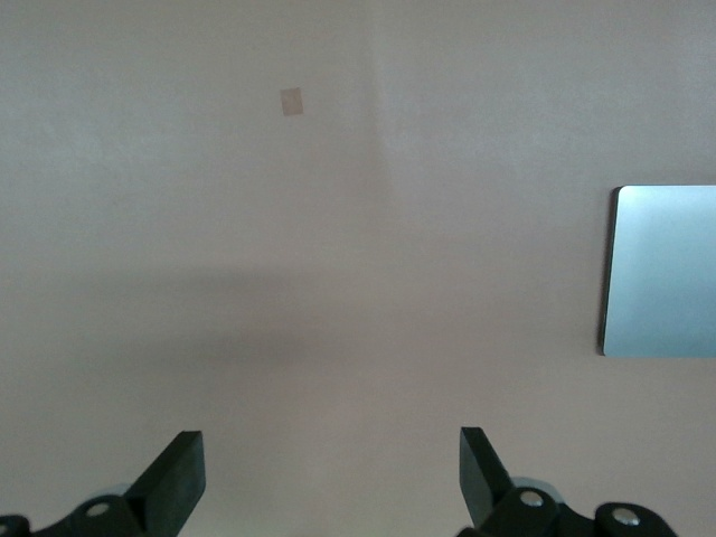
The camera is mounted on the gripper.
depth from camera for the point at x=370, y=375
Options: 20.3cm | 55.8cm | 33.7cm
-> 55.8cm
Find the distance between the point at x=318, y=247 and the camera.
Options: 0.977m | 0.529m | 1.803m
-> 0.529m
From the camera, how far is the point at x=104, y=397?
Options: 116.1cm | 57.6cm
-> 57.6cm
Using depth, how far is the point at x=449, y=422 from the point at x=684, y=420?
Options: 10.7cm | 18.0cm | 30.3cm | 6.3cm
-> 30.3cm
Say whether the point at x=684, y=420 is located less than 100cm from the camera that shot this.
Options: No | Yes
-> Yes
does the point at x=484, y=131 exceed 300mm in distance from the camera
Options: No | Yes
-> Yes
